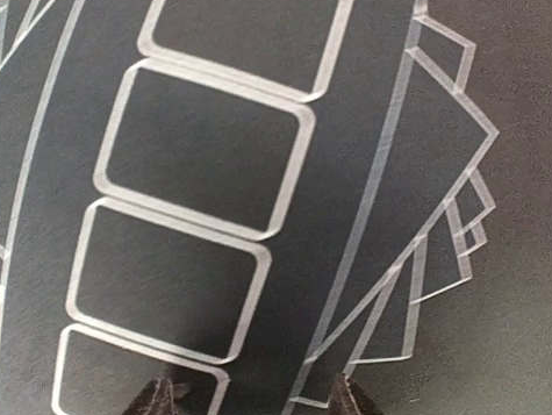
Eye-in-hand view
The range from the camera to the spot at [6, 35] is 8 cm.
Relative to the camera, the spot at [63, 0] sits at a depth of 8 cm.
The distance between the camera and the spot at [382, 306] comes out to 10 cm.
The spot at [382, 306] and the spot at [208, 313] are 5 cm apart.
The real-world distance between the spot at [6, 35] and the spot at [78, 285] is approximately 7 cm.
